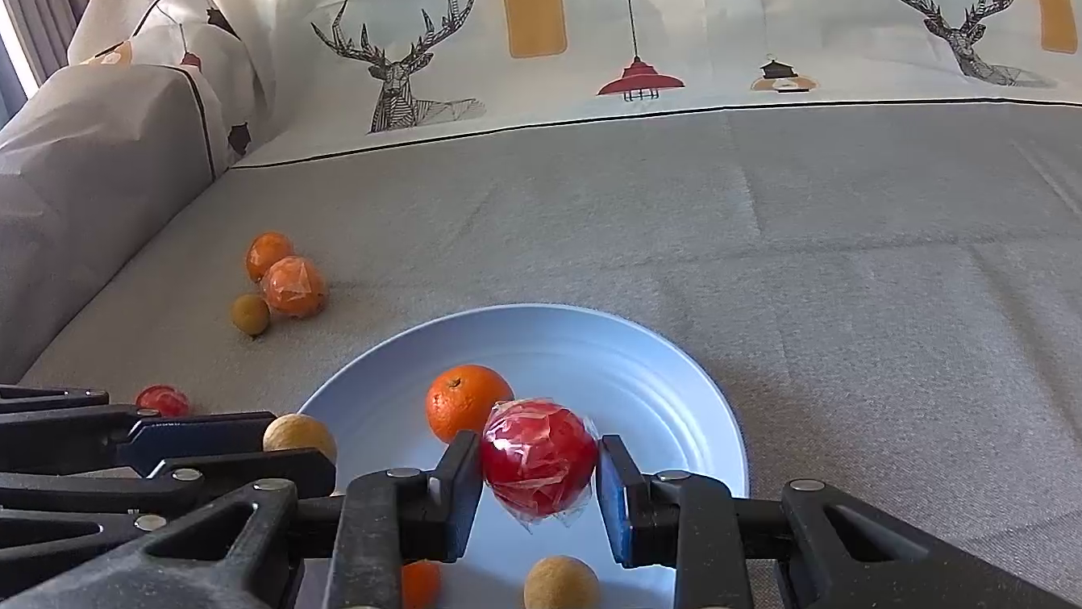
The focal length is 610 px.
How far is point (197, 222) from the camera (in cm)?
48.9
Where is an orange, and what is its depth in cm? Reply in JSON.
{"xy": [463, 396], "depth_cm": 24.7}
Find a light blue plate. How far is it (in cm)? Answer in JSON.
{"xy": [597, 363], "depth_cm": 27.4}
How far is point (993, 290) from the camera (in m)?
0.266
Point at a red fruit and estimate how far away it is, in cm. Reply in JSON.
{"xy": [538, 454], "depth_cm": 13.5}
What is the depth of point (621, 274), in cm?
34.1
